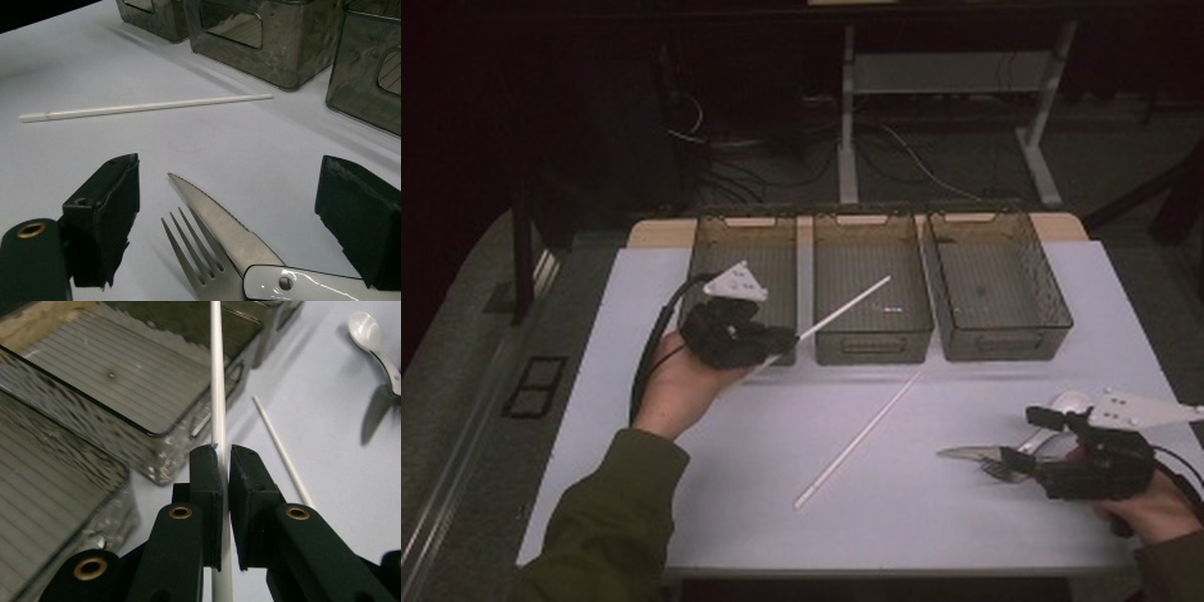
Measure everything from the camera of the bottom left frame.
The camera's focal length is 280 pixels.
depth reading for the spoon located at x=375, y=345 (inches) = 13
depth reading for the chopstick located at x=217, y=374 (inches) = 5
depth reading for the spot at x=12, y=355 (inches) = 8
depth reading for the spot at x=92, y=342 (inches) = 13
depth reading for the spot at x=205, y=535 (inches) = 3
depth reading for the spot at x=48, y=319 (inches) = 13
